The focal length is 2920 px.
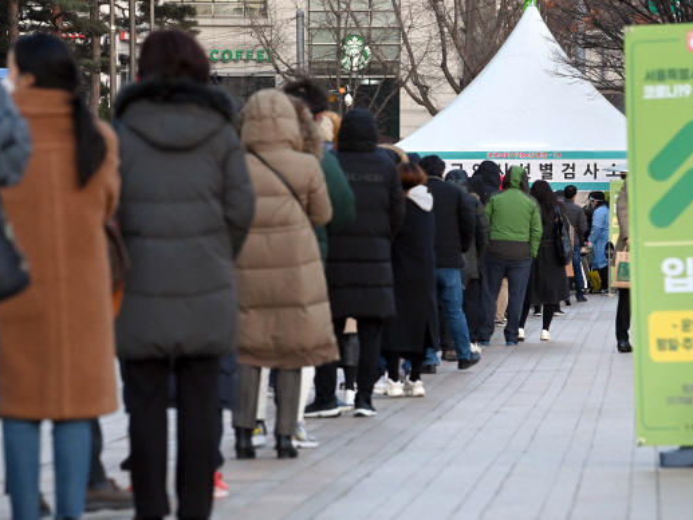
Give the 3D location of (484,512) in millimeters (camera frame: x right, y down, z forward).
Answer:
(565, 1034, 11961)

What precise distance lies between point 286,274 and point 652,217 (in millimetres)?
1965

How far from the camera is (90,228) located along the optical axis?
969 cm

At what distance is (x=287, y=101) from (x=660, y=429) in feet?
8.88

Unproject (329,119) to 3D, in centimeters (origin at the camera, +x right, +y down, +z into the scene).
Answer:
(-11, -90, 1870)

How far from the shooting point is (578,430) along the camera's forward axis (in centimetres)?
1727

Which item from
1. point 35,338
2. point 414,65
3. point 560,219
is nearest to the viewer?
point 35,338

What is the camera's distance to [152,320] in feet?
34.9

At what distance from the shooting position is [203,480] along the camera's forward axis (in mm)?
10781

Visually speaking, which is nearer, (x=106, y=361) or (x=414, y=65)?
(x=106, y=361)

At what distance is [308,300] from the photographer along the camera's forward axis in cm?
1490

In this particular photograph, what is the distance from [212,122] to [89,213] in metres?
1.30

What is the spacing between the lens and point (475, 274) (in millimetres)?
28547

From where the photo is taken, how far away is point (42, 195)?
9571 mm

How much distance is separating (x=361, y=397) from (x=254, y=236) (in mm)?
4517

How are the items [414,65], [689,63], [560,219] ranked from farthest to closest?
1. [414,65]
2. [560,219]
3. [689,63]

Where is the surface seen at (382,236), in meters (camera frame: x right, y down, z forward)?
(0.23, -0.15, 18.59)

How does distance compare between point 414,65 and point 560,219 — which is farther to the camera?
point 414,65

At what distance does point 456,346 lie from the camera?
25.1 m

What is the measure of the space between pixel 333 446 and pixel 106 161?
6605mm

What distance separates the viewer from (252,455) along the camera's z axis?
15281 mm

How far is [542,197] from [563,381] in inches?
403

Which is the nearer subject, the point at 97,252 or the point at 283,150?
the point at 97,252
